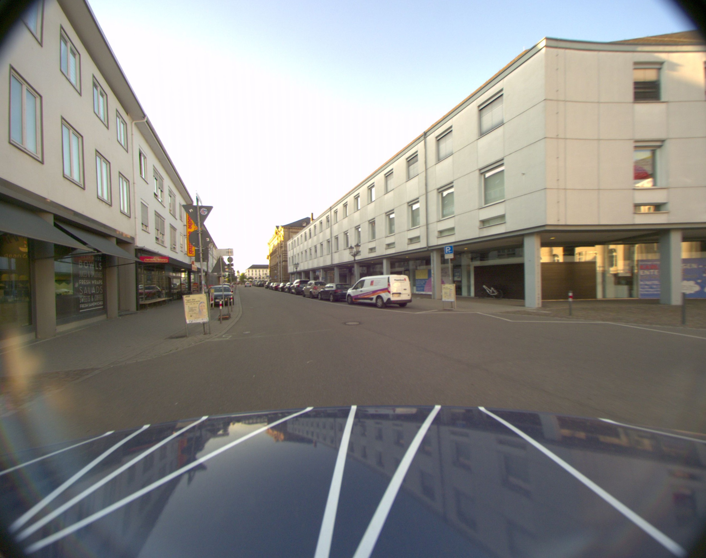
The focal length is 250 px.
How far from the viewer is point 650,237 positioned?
12175mm

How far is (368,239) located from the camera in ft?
82.3

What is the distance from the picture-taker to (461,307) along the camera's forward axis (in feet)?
44.3

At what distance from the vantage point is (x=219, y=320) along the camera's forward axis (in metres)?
10.4

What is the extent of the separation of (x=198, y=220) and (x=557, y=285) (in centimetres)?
1772

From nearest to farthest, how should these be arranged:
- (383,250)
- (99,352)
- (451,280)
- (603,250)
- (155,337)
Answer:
(99,352)
(155,337)
(603,250)
(451,280)
(383,250)

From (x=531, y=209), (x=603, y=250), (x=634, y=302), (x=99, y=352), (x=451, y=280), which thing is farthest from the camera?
(x=451, y=280)

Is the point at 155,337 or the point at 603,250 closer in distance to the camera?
the point at 155,337

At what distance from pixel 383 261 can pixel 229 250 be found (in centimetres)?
1626

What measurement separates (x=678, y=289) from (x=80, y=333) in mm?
28073

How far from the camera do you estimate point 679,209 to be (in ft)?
35.8

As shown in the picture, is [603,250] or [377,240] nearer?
[603,250]

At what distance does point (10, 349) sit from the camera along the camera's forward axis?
21.8 feet

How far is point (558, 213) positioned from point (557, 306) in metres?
4.90

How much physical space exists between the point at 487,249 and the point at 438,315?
7.93m

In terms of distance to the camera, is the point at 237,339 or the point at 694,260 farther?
the point at 694,260

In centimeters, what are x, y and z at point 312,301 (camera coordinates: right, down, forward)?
(-330, 157, 1962)

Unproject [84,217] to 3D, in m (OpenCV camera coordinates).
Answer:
(-10.22, -2.44, 9.40)

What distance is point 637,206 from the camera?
1096 centimetres

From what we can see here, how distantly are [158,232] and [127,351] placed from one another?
1618cm

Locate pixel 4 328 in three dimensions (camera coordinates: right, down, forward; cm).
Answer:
(-1499, 201, 1063)

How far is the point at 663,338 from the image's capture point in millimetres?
6392

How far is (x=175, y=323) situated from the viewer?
10.8 m
